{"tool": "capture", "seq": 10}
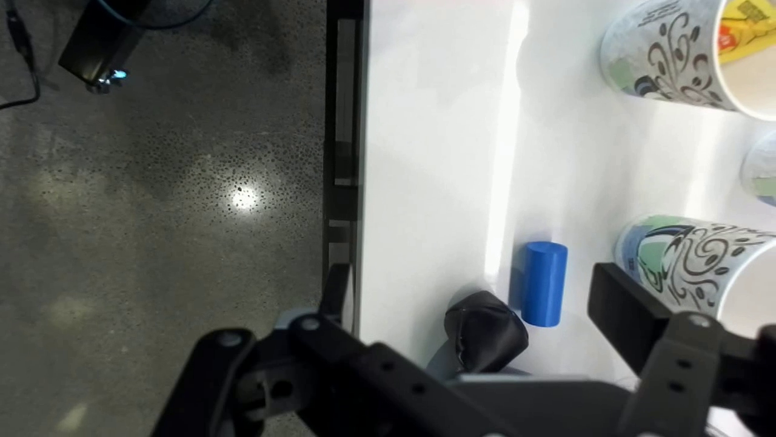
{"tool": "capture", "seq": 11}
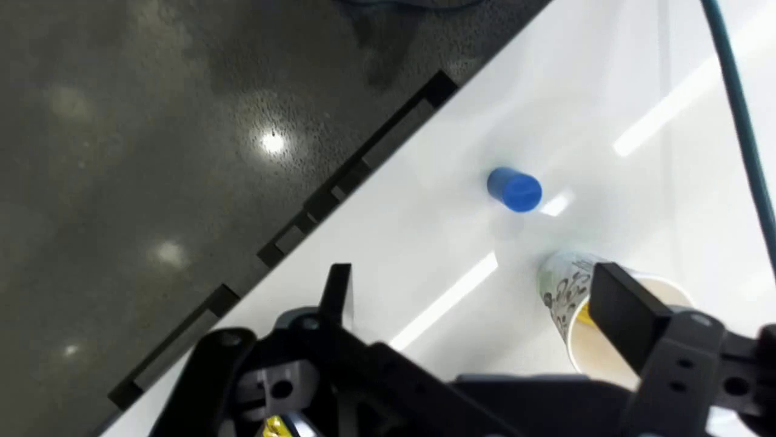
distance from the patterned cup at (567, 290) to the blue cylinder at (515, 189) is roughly 8 cm
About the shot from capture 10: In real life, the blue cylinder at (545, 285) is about 7 cm long.
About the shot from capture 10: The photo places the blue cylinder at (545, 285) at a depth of 35 cm.
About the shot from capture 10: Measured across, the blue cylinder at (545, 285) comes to 3 cm.
